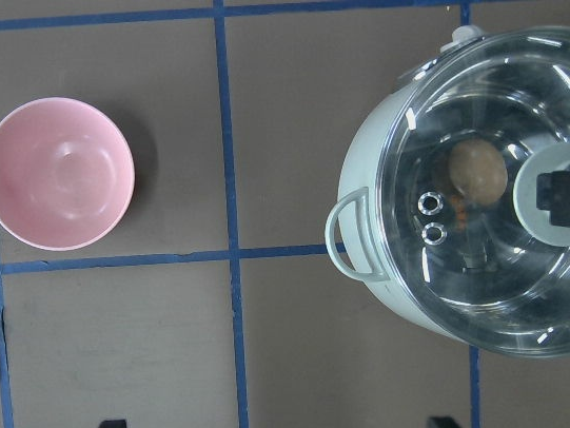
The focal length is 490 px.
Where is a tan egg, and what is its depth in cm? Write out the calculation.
Pixel: (477, 171)
Opposite edges: (453, 146), (502, 195)
Size in pixels = sqrt((502 - 453)^2 + (195 - 146)^2) = 69 px
True size ≈ 5.8 cm
Depth = focal length * true size / size in pixels = 490 * 5.8 / 69 = 41.2 cm
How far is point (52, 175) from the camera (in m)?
0.476
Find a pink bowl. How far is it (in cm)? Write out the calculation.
Pixel: (58, 168)
Opposite edges: (3, 119), (112, 228)
Size in pixels = sqrt((112 - 3)^2 + (228 - 119)^2) = 154 px
True size ≈ 13.5 cm
Depth = focal length * true size / size in pixels = 490 * 13.5 / 154 = 43.0 cm
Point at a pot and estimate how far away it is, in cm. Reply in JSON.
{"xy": [451, 211], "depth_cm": 42.7}
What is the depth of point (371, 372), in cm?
49.7
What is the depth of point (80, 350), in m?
0.493
